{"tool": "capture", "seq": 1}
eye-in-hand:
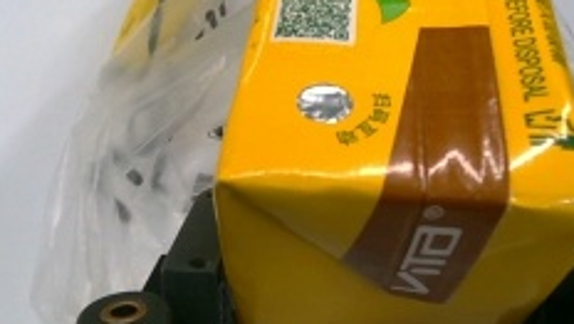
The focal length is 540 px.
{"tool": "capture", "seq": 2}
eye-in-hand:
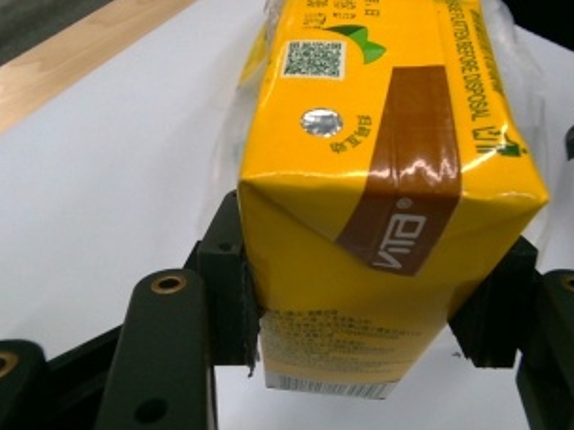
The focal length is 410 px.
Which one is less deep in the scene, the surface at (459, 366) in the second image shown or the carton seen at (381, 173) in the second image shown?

the carton seen at (381, 173) in the second image shown

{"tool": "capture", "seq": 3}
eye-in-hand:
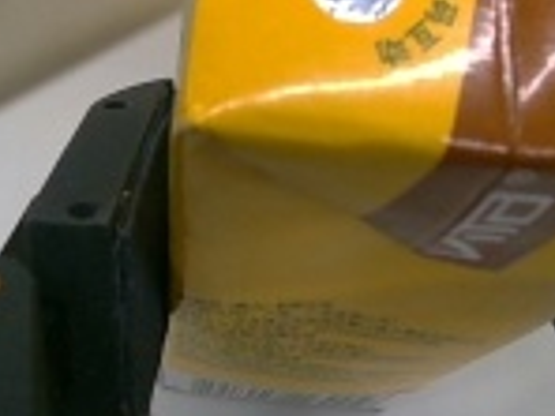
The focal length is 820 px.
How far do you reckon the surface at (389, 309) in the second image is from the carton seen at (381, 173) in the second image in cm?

approx. 3.6 centimetres

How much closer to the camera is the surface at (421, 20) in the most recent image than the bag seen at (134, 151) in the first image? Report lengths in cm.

20.0 centimetres

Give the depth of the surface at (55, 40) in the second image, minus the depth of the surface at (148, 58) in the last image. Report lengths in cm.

19.6 centimetres

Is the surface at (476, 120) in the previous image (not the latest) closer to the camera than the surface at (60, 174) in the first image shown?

yes

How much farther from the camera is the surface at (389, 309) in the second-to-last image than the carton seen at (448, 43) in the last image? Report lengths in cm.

2.5 centimetres

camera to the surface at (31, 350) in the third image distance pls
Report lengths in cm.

approx. 6.4 centimetres

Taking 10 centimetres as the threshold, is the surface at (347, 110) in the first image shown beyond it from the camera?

no

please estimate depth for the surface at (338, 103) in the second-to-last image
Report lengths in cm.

approx. 6.6 centimetres

